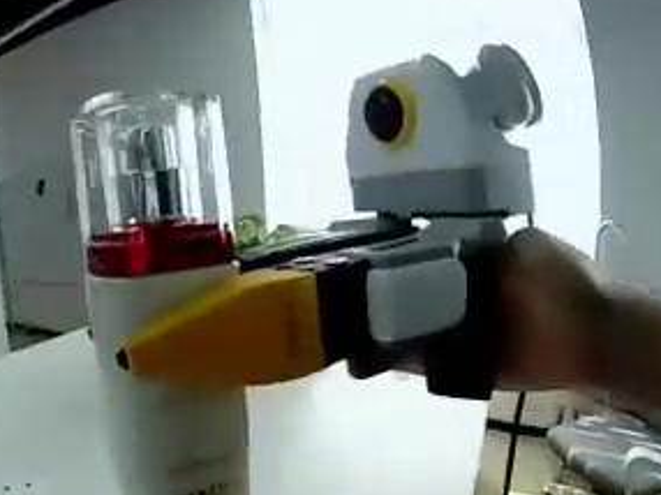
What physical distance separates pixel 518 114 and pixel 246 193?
2579 mm

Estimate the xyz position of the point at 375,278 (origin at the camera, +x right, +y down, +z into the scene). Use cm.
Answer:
(1.3, 0.8, 14.0)

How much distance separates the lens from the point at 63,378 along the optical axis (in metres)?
0.95

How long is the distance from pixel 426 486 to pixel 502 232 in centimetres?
58.5

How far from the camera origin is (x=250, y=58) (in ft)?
8.55

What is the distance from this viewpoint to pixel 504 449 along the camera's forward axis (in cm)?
218.1

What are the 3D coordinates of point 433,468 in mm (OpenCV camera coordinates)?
(179, 329, 703)

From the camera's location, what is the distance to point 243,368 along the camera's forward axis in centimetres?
12.0

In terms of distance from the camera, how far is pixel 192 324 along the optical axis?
0.11 metres

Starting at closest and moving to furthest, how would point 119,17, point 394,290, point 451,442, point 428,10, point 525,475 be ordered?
1. point 394,290
2. point 451,442
3. point 525,475
4. point 428,10
5. point 119,17

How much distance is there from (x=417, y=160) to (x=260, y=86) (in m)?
2.59

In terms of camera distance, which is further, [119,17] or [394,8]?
[119,17]

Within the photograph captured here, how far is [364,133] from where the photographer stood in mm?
217

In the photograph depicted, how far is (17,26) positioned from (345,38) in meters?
2.52

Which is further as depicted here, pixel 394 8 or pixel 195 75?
pixel 195 75

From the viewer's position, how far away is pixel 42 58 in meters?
3.06

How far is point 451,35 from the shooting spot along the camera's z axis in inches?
89.65

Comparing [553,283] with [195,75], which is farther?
[195,75]

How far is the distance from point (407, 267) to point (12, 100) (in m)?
4.11

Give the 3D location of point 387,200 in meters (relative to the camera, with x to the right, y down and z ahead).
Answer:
(0.026, -0.021, 0.217)

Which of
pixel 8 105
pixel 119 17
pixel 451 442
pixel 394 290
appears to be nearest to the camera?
pixel 394 290

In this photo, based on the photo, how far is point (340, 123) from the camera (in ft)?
8.33

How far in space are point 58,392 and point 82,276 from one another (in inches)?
99.01
